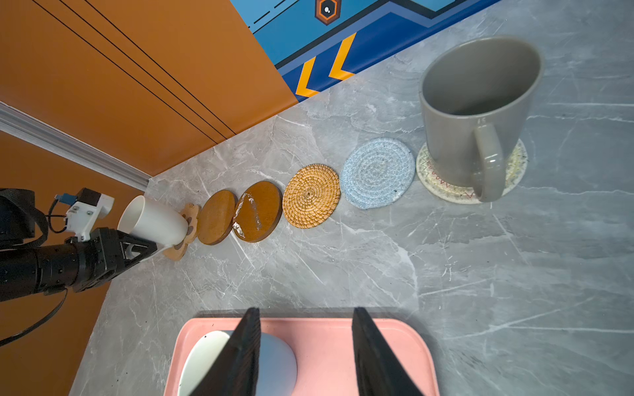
### For the point at (x=406, y=32) and the point at (x=78, y=299), which is farther from the camera?
It would be the point at (x=78, y=299).

### For the point at (x=499, y=335) and the white mug @ (x=154, y=221), which is farther from the camera?
It would be the white mug @ (x=154, y=221).

### For the point at (x=204, y=217) and the point at (x=390, y=180), which is farther from the camera?
It would be the point at (x=204, y=217).

### For the point at (x=573, y=119) and the point at (x=140, y=346), which is farther from the camera?
It would be the point at (x=140, y=346).

### need distance the point at (x=573, y=119) to the white mug @ (x=154, y=221)
roughly 0.612 m

### Taking depth into account, what's the distance between the point at (x=406, y=32) and the point at (x=140, y=346)?
Best guess: 0.742 m.

### How much distance lies between the point at (x=499, y=335) and the point at (x=390, y=180), point to point?
I get 0.179 m.

